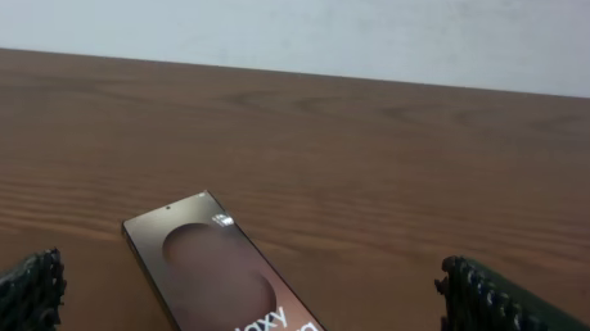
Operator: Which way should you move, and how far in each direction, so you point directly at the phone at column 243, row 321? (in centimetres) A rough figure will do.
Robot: 1 cm left and 15 cm down
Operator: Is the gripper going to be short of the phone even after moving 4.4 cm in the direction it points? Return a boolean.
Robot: True
